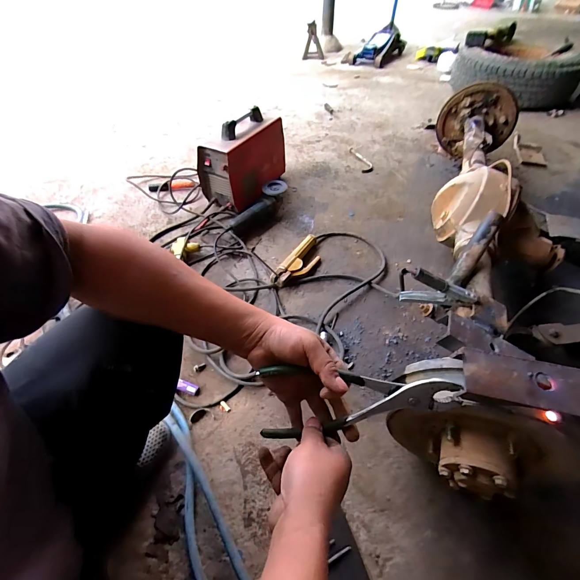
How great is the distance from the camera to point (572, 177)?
4.173ft

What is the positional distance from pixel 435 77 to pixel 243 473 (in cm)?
244.0

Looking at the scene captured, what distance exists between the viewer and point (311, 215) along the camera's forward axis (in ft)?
3.906

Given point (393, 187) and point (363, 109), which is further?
point (363, 109)

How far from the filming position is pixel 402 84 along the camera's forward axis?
71.11 inches

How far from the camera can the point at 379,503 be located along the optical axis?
61.1 cm

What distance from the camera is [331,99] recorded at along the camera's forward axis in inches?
79.39

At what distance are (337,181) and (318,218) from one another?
0.892 ft

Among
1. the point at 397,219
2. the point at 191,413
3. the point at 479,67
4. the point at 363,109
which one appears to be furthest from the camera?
the point at 363,109

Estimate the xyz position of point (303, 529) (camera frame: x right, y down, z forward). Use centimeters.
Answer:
(1.1, 19.7, 26.0)

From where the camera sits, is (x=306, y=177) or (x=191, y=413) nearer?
(x=191, y=413)

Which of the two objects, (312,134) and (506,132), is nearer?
(506,132)

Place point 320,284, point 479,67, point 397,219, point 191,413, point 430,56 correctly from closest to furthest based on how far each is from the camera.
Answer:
point 191,413, point 320,284, point 397,219, point 479,67, point 430,56

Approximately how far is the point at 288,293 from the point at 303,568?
0.742 m

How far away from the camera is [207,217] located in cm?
115.2

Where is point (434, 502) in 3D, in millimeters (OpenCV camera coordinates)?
(281, 413, 612)

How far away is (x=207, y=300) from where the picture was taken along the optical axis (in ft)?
1.230

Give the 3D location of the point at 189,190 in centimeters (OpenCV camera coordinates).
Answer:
(-41.1, -40.7, 128.6)

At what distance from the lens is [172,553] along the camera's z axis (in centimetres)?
56.8

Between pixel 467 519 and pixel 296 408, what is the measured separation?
46.6cm

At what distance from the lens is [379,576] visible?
545mm

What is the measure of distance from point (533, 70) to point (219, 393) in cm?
198.8

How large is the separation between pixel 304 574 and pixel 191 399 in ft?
1.876
